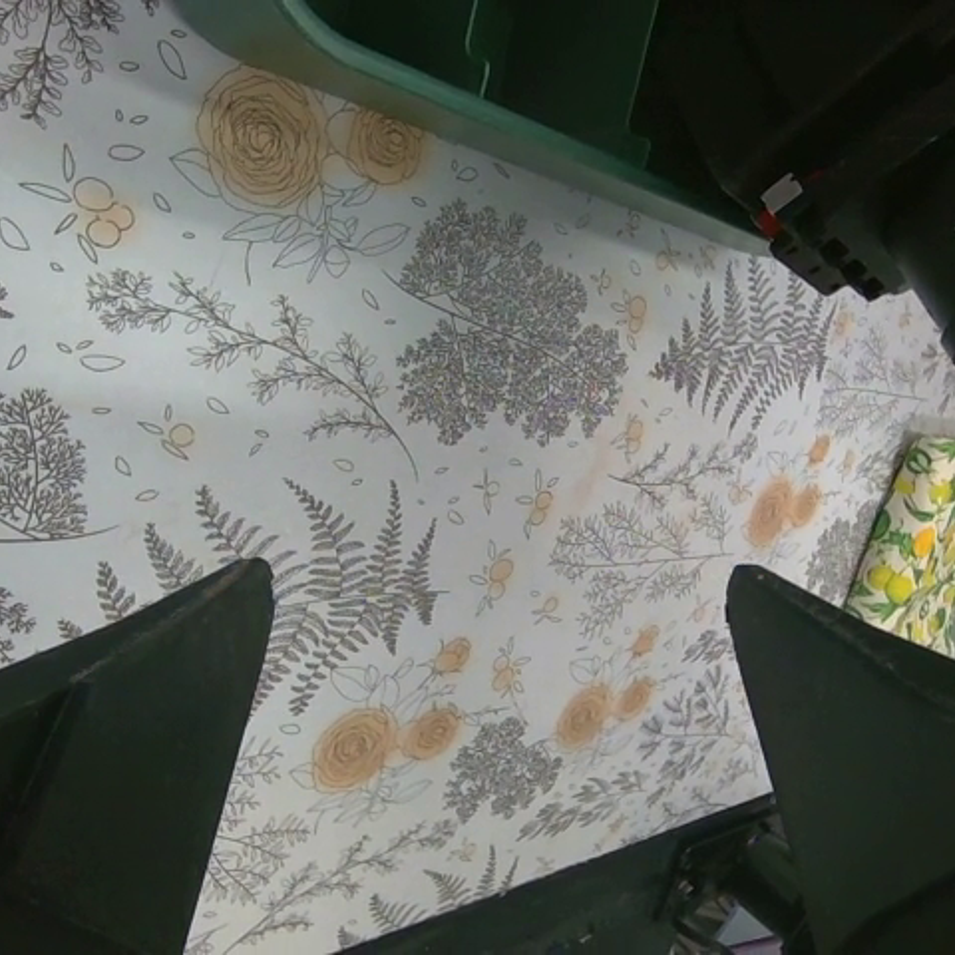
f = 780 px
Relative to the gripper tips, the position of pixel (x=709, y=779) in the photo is lower.
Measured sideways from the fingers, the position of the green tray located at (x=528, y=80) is 0.008 m to the right.
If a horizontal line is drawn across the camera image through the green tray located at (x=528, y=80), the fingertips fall below it.
